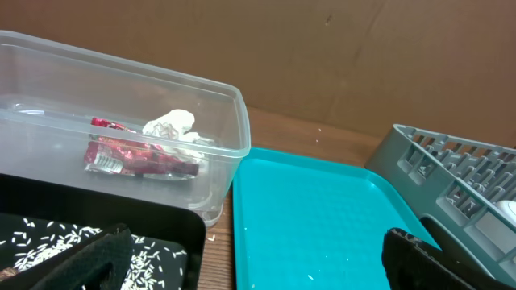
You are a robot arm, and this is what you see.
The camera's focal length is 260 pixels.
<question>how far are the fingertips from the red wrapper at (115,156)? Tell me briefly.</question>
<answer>I estimate 190mm.</answer>
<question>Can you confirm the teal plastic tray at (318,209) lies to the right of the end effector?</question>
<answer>Yes.</answer>
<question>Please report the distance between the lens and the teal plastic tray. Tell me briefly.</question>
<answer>Around 384mm.</answer>
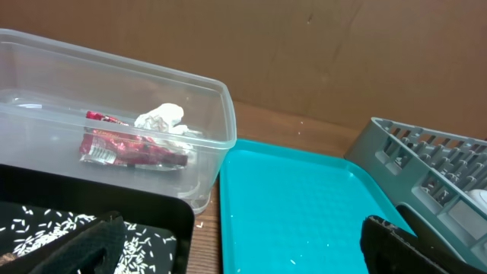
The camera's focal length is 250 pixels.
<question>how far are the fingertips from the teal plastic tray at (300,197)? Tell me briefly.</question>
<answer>I estimate 308mm.</answer>
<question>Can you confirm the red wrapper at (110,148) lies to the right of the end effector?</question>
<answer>No.</answer>
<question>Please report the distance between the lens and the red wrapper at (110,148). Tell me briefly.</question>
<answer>Around 234mm.</answer>
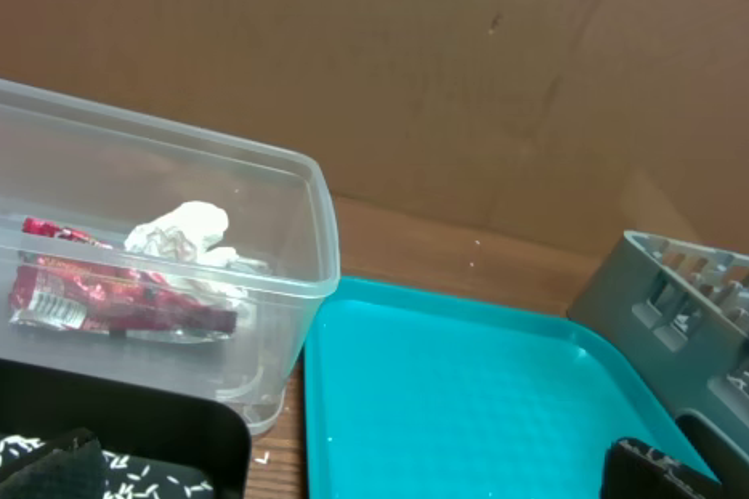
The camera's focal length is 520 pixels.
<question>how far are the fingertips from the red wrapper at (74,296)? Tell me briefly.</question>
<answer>I estimate 190mm.</answer>
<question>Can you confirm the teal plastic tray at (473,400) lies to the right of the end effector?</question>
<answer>Yes.</answer>
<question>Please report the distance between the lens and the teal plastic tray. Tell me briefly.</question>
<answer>Around 384mm.</answer>
